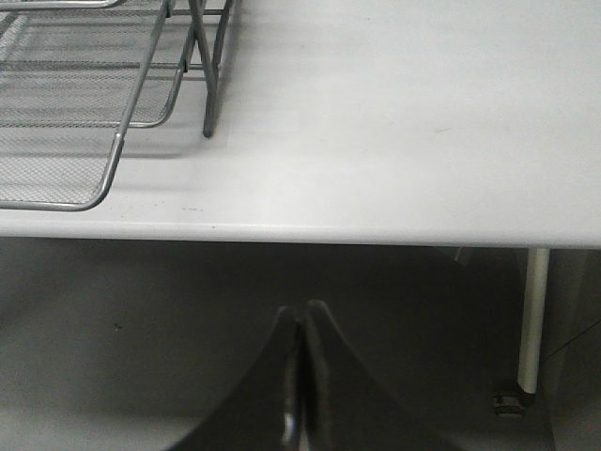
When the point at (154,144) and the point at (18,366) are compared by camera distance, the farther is the point at (18,366).
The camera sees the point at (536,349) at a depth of 935 mm.
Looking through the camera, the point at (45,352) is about 1171 mm away.
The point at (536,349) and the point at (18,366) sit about 1201 mm from each other.
